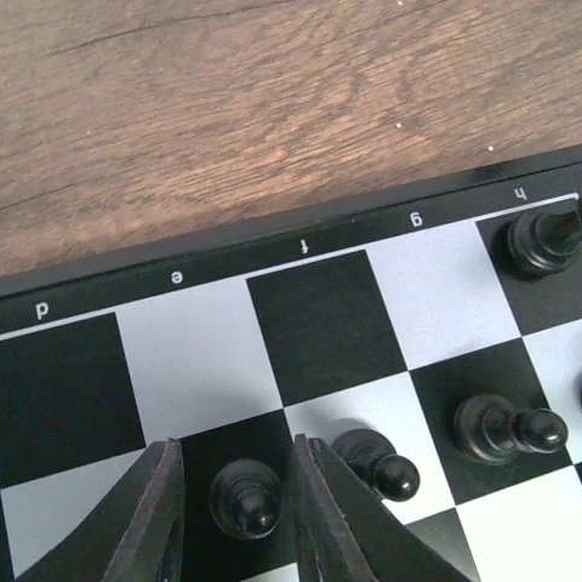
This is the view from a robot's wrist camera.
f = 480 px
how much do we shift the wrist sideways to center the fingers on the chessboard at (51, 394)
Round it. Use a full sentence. The TCP must translate sideways to align with the chessboard at (51, 394), by 4 cm to the left.
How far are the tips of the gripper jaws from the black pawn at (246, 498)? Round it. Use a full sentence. The gap between the jaw tips and the black pawn at (246, 498) is about 1 cm.
